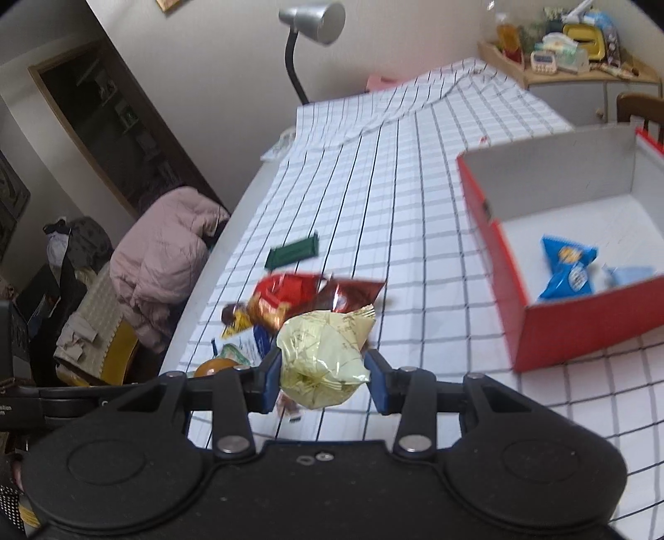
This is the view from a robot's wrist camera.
Q: Which is farther from the spot the photo was taken from, the spot at pixel x=454, y=168 or the spot at pixel x=123, y=198?
A. the spot at pixel x=454, y=168
B. the spot at pixel x=123, y=198
A: B. the spot at pixel x=123, y=198
Q: In this image, is the spot at pixel x=381, y=243 over 78 cm away from the camera?
A. No
B. Yes
A: A. No
Q: Give me the difference in range between the spot at pixel x=145, y=185 and the spot at pixel x=540, y=210, the first being farther.
A. 395.0 cm
B. 197.3 cm
C. 139.5 cm
D. 279.2 cm
A: D. 279.2 cm
Q: Find the distance between the spot at pixel x=547, y=345 and the camera.
A. 34.7 cm
B. 10.7 cm
C. 19.2 cm
A: C. 19.2 cm
Q: Tell me how far into the scene the spot at pixel x=332, y=259 sits, measured from the camera.
A. 75.7 cm
B. 44.6 cm
A: B. 44.6 cm
Q: How far does the spot at pixel x=123, y=198 sit from the spot at pixel x=381, y=243?
A. 222.3 cm
B. 702.4 cm
C. 1248.3 cm
D. 395.2 cm
A: A. 222.3 cm
Q: The spot at pixel x=540, y=210 and the spot at pixel x=454, y=168: distance?
A. 12.9 cm
B. 18.5 cm
A: B. 18.5 cm
Q: How far is the spot at pixel x=547, y=345 from the spot at pixel x=332, y=259?
A. 31.2 cm
B. 18.5 cm
A: A. 31.2 cm
